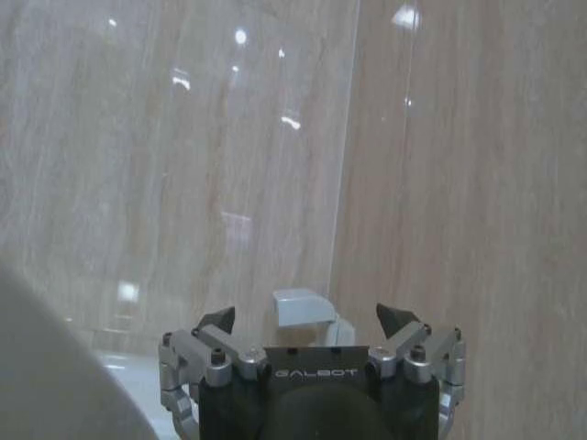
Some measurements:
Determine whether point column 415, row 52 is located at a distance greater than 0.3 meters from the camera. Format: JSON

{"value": true}

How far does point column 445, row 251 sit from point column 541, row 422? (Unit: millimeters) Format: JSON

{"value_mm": 178}

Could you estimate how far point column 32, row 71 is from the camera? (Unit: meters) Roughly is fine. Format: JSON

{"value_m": 0.56}

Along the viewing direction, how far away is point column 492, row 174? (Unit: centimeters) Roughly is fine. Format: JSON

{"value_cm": 35}

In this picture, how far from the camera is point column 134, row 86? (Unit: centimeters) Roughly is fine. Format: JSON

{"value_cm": 61}

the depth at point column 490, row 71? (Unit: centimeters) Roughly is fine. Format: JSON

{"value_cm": 37}

